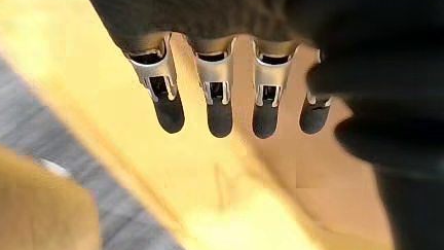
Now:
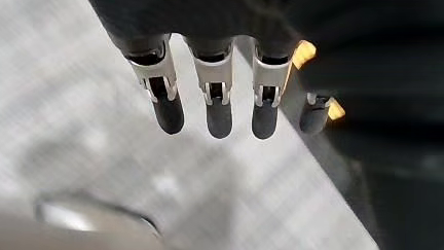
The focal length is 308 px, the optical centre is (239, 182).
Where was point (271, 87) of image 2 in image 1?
on the gripper
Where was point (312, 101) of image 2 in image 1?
on the gripper
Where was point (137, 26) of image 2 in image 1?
on the gripper
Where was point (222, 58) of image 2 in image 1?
on the gripper
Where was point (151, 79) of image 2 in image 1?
on the gripper
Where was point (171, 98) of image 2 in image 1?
on the gripper
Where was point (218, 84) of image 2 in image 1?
on the gripper
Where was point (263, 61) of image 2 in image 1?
on the gripper
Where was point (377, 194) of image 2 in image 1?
on the gripper
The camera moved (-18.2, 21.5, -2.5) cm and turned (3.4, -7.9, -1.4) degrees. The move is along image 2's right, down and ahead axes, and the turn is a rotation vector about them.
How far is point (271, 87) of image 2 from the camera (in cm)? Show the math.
Match in image 1: it moves with the camera, so can't triangulate
Estimated depth ≈ 14.8 cm
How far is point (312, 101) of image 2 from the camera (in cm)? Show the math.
Match in image 1: it moves with the camera, so can't triangulate
Estimated depth ≈ 13.8 cm
